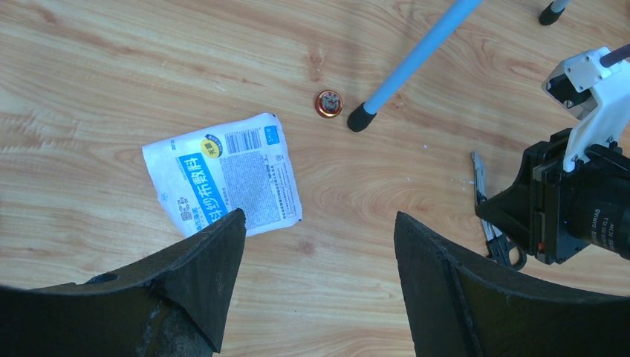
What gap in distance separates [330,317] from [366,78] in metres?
0.233

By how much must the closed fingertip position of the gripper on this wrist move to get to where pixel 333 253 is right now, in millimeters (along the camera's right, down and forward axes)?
(14, 50, 152)

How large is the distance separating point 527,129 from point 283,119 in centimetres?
29.5

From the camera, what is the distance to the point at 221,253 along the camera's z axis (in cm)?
11.5

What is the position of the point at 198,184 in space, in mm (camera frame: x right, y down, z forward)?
(-96, 2, 251)

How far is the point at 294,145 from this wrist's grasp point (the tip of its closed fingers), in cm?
15.5

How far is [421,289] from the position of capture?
0.360 ft

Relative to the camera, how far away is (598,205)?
0.721 ft

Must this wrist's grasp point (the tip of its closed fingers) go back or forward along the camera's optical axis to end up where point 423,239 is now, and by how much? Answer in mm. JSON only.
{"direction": "back", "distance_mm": 39}

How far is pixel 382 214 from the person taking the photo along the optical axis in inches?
12.52

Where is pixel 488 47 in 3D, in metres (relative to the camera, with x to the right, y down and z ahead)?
(0.193, -0.155, 0.367)

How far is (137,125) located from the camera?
0.837 feet

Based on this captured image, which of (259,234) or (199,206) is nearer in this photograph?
(199,206)

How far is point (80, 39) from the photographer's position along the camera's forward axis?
0.804 feet

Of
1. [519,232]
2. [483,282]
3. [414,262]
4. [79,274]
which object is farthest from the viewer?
[519,232]

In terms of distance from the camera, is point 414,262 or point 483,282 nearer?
point 483,282

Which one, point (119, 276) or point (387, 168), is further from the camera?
point (387, 168)

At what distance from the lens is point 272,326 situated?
0.282m

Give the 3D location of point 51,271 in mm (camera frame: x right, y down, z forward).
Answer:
(-199, 67, 235)

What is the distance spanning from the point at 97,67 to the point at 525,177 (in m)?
0.353

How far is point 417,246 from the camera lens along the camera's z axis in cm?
11.5

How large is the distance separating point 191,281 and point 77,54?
0.252 m

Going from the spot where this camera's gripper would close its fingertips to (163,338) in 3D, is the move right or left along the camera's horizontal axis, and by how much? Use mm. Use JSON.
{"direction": "left", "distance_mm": 34}

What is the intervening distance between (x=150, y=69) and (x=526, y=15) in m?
0.424

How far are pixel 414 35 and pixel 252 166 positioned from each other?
222mm

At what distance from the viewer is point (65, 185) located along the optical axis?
0.784 feet

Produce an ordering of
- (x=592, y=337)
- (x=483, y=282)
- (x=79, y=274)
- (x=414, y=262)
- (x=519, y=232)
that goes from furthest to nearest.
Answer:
(x=519, y=232), (x=79, y=274), (x=414, y=262), (x=483, y=282), (x=592, y=337)
